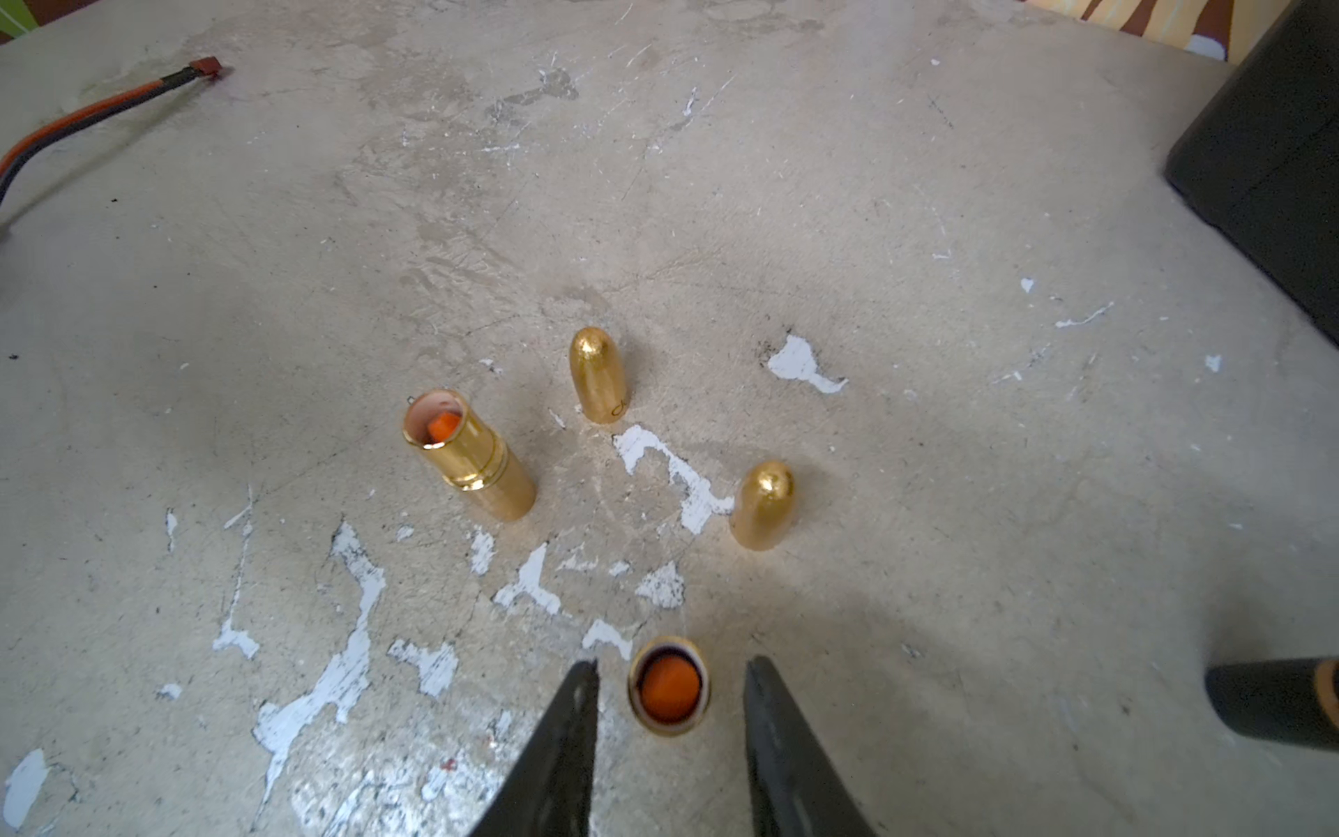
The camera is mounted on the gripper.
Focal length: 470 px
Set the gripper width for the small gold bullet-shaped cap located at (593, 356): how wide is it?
18 millimetres
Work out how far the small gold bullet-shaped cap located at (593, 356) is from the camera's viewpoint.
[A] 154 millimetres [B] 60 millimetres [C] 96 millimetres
[A] 154 millimetres
